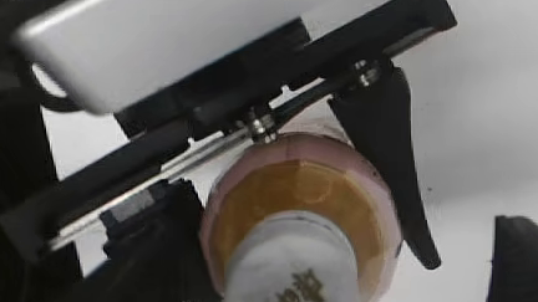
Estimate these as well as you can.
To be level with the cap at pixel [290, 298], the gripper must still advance 9 mm.
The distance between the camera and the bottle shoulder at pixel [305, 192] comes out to 176 mm.
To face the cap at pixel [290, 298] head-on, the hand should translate 11 mm left and 15 mm down.
